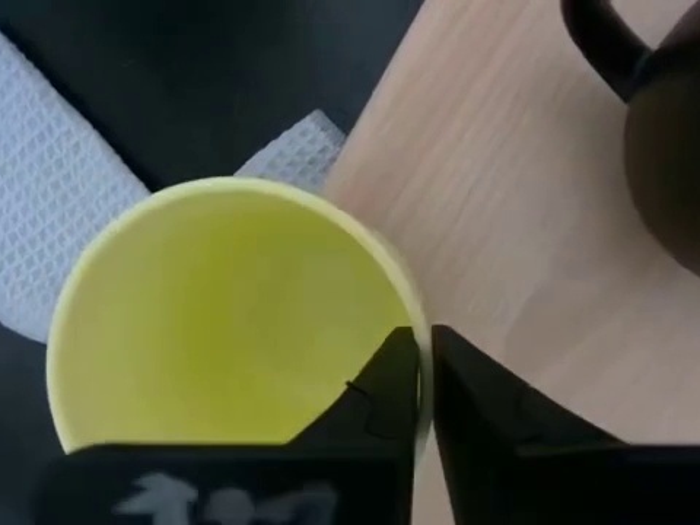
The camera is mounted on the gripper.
I need the actual distance from the surface at 50,92 to the surface at 250,414, not the on-screen one.
Answer: 7.7 inches.
Compute the depth of the surface at 190,311 in camera coordinates.
Answer: 5.8 inches.
Need depth of the surface at 80,409 from the camera.
Answer: 4.4 inches.
Find the difference in distance from the camera, the surface at 70,86 versus the surface at 385,184.
Answer: 2.4 inches.
Judge whether the surface at 255,250 lies more than 4.8 inches away from the camera.
Answer: Yes.
Would the surface at 50,92 be more than 20 inches from the camera in this shot?
Answer: No.
Would you say the surface at 250,414 sits under 20 inches away from the camera?
Answer: Yes.
